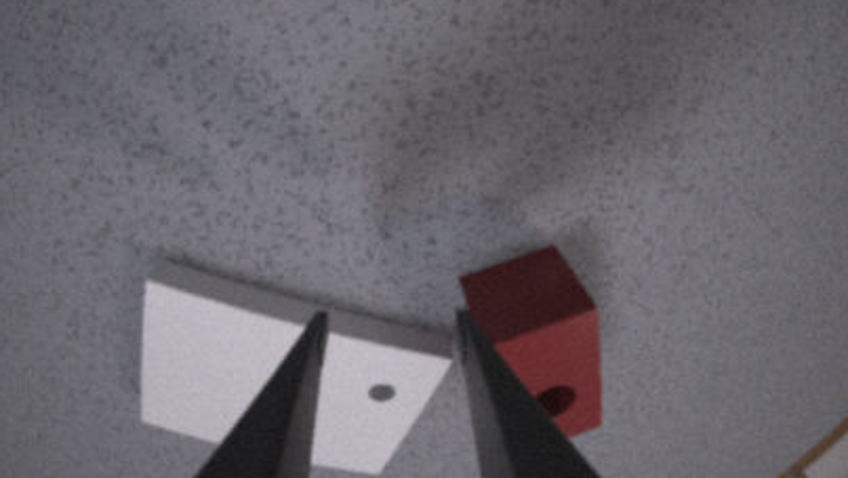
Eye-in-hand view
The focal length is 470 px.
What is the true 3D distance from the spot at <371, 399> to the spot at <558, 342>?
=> 3 inches.
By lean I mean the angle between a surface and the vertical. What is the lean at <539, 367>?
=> 90°.
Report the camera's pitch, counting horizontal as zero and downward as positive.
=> 59°.
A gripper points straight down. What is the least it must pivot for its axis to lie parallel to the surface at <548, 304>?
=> 0°.
